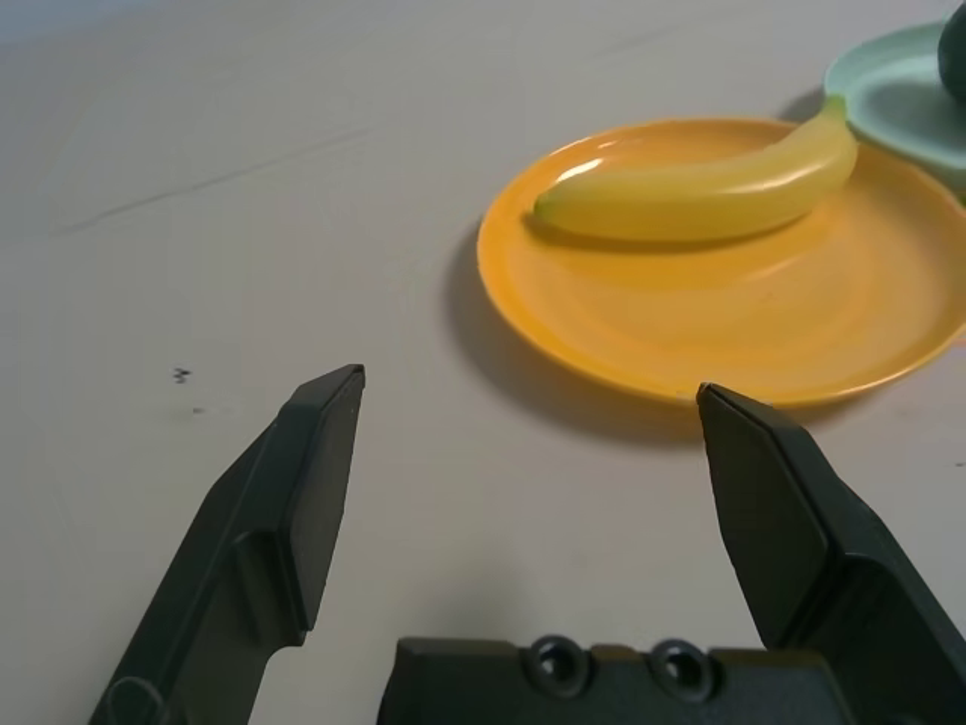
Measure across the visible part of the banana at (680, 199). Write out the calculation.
Actual size ≈ 12.8 cm
Endpoints: (573, 232), (856, 146)
Size in pixels = sqrt((856 - 573)^2 + (232 - 146)^2) = 296 px
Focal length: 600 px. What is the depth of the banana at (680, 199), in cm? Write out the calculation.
Distance from the camera = focal length * actual size / size in pixels = 600 * 12.8 / 296 = 25.9 cm
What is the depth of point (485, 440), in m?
0.206
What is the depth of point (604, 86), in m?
0.371
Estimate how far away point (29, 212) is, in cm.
37.1
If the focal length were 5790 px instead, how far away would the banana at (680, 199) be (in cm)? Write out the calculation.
Distance from the camera = focal length * actual size / size in pixels = 5790 * 12.8 / 296 = 250.4 cm
